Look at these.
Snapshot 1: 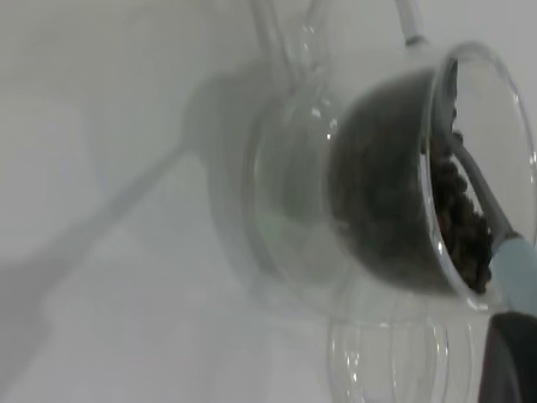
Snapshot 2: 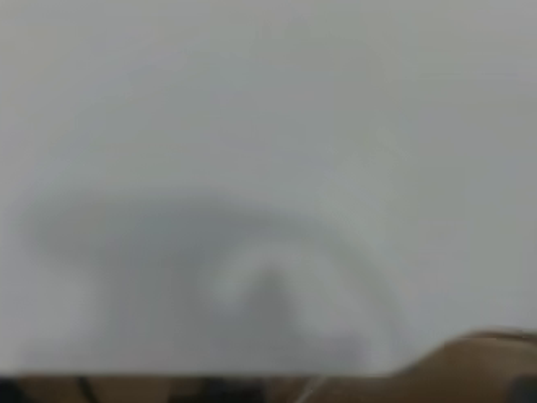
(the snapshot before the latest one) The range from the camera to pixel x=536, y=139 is 50.2 centimeters.
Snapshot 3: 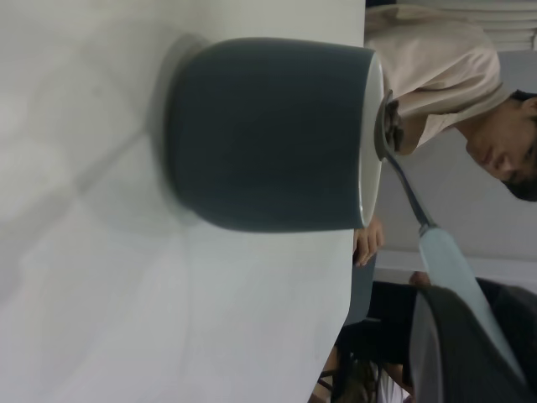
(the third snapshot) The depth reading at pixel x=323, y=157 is 21.7 centimeters.
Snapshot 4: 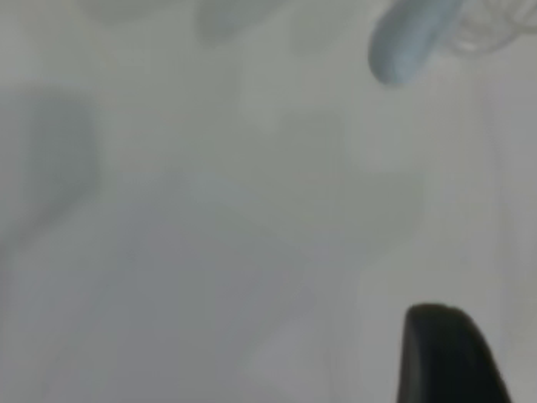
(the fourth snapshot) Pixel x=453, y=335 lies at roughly 11.4 centimeters from the camera.
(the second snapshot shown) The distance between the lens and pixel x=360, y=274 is 51.0 centimeters.
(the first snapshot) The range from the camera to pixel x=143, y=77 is 24.4 centimeters.
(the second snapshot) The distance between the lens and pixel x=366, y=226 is 51.1 centimeters.
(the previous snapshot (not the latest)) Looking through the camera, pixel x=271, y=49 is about 23.7 centimeters away.
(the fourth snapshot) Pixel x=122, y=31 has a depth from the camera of 20.5 centimeters.
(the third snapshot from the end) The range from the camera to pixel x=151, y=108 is 50.7 centimeters.
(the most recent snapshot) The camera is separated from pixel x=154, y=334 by 23.4 centimeters.
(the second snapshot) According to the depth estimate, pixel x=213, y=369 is 50.6 centimeters from the camera.
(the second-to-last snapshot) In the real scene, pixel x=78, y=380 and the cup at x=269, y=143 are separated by 12.0 centimeters, point to point.
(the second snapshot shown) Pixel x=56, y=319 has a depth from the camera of 50.3 centimeters.
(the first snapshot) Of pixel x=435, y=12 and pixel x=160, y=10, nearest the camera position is pixel x=160, y=10.
